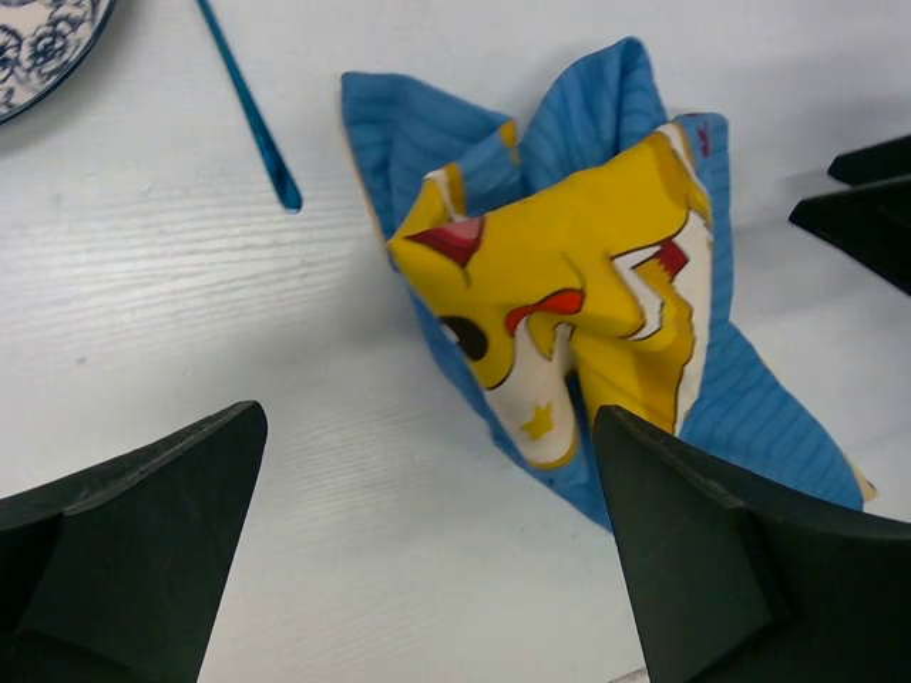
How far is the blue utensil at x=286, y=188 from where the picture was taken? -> approximately 278 millimeters
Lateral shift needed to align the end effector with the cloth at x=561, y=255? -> right: 48 millimeters
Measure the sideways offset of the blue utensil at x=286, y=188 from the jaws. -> left: 77 millimeters
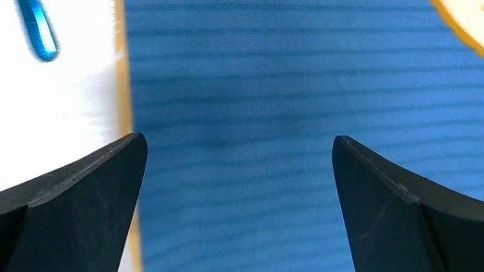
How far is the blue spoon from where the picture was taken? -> approximately 163 millimeters
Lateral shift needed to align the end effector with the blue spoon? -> left: 92 millimeters
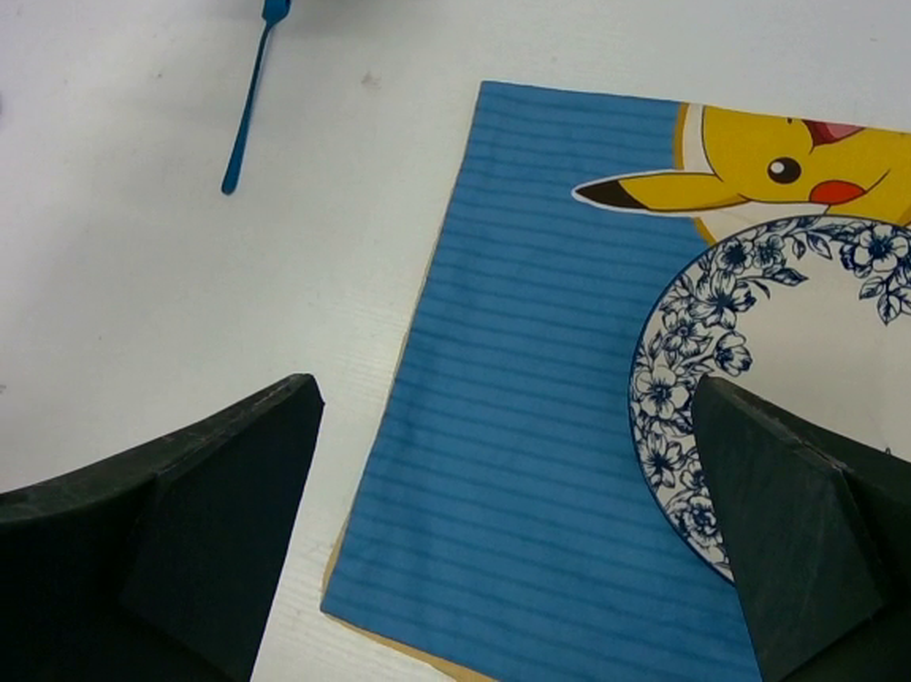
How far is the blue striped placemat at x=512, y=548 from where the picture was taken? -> approximately 346 millimeters
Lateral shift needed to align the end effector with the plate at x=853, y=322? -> right: 196 millimeters
